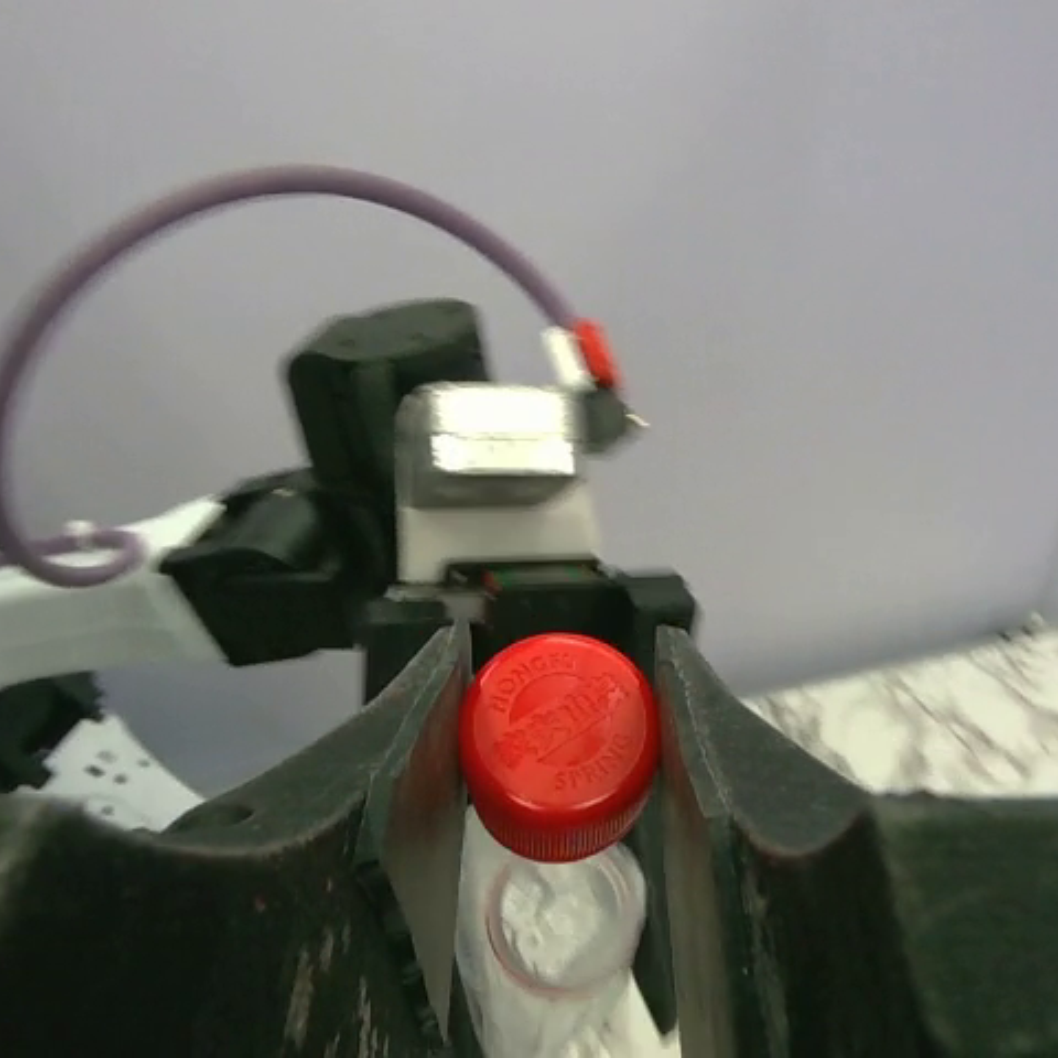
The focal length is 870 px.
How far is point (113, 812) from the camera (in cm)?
47.9
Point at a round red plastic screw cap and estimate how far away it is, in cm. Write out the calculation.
Pixel: (558, 732)
Opposite edges: (559, 633), (559, 860)
Size in the image = 860 - 633 = 227 px
Real size: about 3.3 cm
Depth = focal length * real size / size in the image = 870 * 3.3 / 227 = 12.6 cm
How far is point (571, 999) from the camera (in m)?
0.214
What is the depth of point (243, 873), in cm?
4.9
